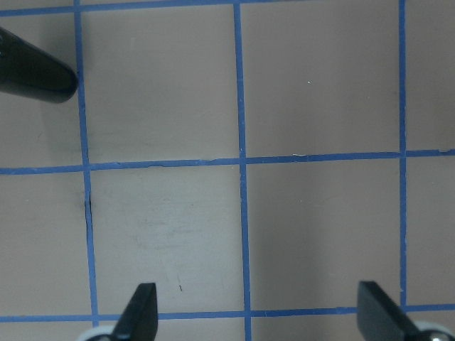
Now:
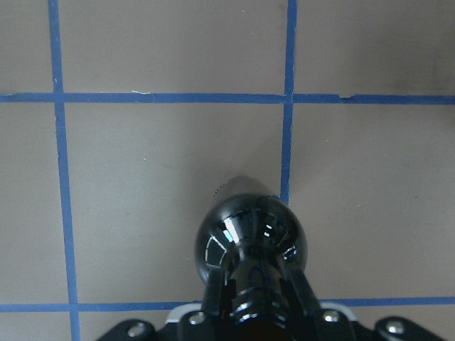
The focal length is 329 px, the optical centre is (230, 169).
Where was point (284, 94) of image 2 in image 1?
[399, 151]
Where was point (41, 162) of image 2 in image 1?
[229, 206]
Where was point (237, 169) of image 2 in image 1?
[368, 206]
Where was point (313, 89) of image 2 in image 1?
[420, 146]
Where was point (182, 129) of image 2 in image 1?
[327, 179]
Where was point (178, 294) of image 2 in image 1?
[325, 302]
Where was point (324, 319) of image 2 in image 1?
on the gripper
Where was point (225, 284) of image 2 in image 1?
on the gripper
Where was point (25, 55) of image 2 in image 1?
[222, 134]
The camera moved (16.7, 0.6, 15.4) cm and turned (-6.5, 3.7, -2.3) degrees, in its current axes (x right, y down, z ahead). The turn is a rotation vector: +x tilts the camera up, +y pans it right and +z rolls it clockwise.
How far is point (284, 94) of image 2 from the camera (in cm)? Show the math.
Same point in image 1: (399, 151)
Lens distortion: small
Corrected for the turn = (399, 151) rotated by (6.5, -3.7, 2.3) degrees = (376, 121)
Disparity in x = 376 - 284 = 92 px
Pixels from centre = 376 - 230 = 146 px
Depth = (focal length × move right - pixels from centre × move ahead) / disparity = (329 × 16.7 - 146 × 15.4) / 92 = (5494.3 - 2248.4) / 92 = 3245.9 / 92 = 35.3 cm
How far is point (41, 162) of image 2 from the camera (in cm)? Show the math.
Same point in image 1: (229, 206)
Lens distortion: small
Corrected for the turn = (229, 206) rotated by (6.5, -3.7, 2.3) degrees = (207, 168)
Disparity in x = 207 - 41 = 166 px
Pixels from centre = 207 - 230 = -23 px
Depth = (focal length × move right - pixels from centre × move ahead) / disparity = (329 × 16.7 - (-23) × 15.4) / 166 = (5494.3 - (-354.2)) / 166 = 5848.5 / 166 = 35.2 cm
